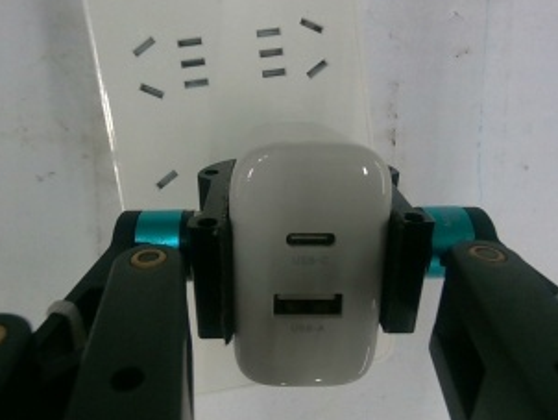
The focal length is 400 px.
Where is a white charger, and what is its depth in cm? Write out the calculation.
Pixel: (307, 272)
Opposite edges: (233, 264), (383, 264)
Span in the image = 383 - 233 = 150 px
Actual span: about 2.9 cm
Distance from the camera = focal length * actual span / span in the image = 400 * 2.9 / 150 = 7.7 cm
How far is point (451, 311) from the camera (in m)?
0.069
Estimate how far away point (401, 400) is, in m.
0.180
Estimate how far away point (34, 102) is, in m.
0.151
